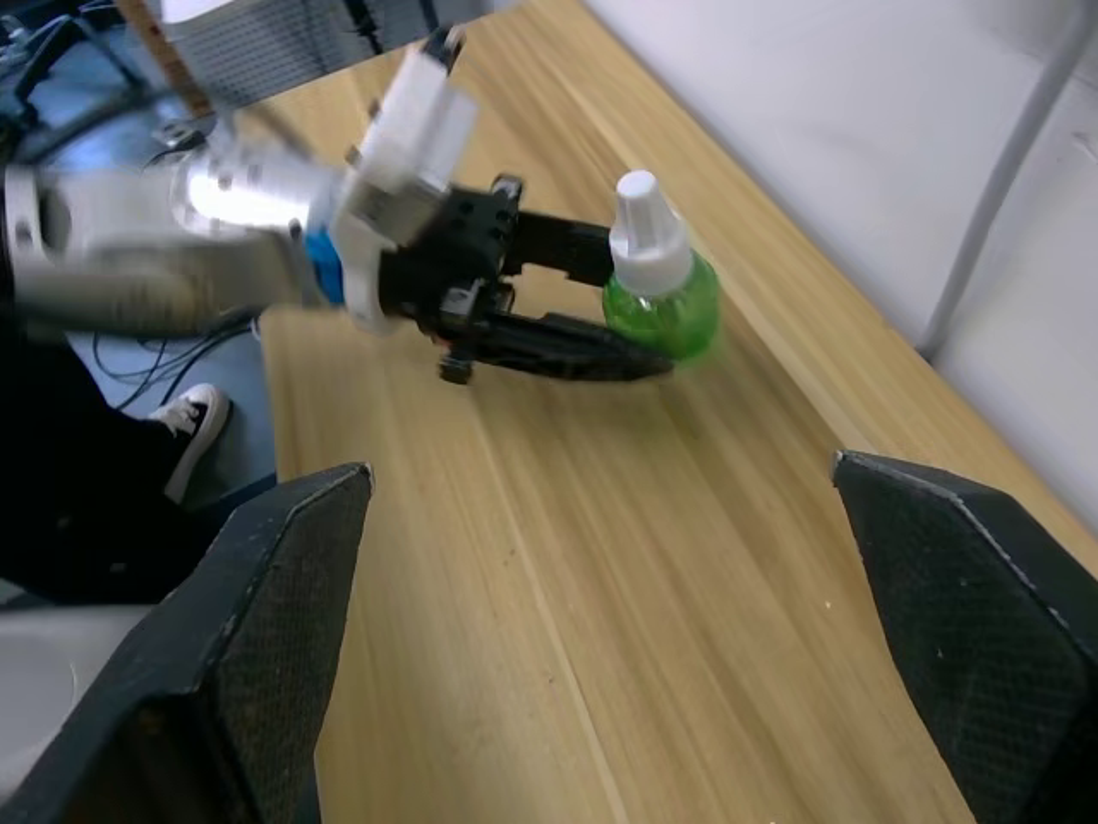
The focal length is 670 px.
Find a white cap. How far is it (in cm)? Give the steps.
Location: (649, 239)
Edge pixels: (638, 170), (658, 294)
Span in the image = sqrt((658 - 638)**2 + (294 - 170)**2) = 126 px
Real span ~ 4.8 cm
Distance = focal length * real span / span in the image = 670 * 4.8 / 126 = 25.5 cm
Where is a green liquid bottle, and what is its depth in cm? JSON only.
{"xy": [661, 296], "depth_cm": 26.8}
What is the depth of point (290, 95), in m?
0.53
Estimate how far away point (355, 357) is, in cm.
34.7
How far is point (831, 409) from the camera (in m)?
0.28
